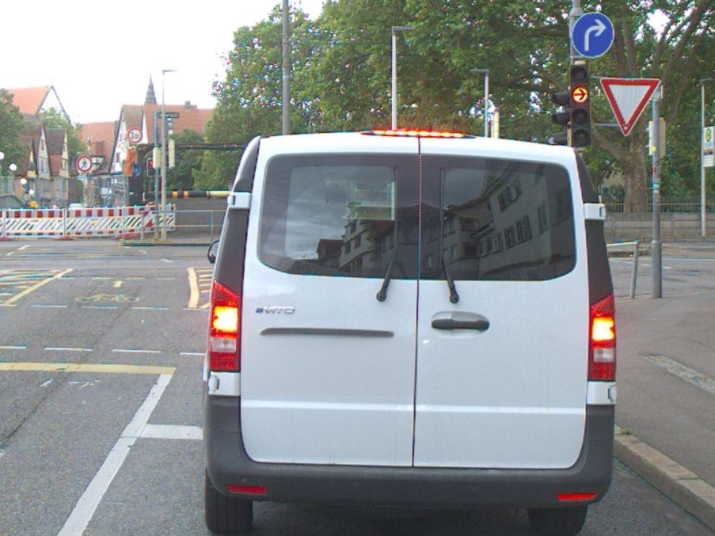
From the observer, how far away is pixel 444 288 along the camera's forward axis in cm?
545

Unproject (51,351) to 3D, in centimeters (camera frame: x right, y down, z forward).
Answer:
(-312, 82, 1306)

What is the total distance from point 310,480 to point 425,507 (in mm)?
504

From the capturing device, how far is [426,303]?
5.44 meters

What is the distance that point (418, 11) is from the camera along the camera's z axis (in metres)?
42.5

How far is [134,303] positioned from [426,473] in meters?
13.6

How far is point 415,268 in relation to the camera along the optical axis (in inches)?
216

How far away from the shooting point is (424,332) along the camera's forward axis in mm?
5464

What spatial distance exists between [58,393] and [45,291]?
33.2ft

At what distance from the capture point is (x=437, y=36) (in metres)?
44.3

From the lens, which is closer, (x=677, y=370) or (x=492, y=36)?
(x=677, y=370)

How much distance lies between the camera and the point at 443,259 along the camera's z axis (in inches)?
215

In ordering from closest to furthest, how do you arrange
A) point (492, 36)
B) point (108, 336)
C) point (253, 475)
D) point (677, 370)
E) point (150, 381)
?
1. point (253, 475)
2. point (150, 381)
3. point (677, 370)
4. point (108, 336)
5. point (492, 36)

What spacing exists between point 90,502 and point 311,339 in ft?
7.06

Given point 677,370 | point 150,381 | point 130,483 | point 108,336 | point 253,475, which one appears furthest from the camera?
point 108,336

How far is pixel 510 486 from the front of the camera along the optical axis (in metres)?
5.41

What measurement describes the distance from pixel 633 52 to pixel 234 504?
46.3m

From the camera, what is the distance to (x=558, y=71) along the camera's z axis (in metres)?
55.9

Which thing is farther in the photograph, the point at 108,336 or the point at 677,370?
the point at 108,336

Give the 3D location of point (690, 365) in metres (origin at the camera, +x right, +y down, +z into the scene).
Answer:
(3.28, 0.91, 12.65)

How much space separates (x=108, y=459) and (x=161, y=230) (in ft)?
130

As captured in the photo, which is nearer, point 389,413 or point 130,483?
point 389,413

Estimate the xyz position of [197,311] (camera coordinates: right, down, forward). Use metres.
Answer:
(-2.22, 0.58, 17.74)
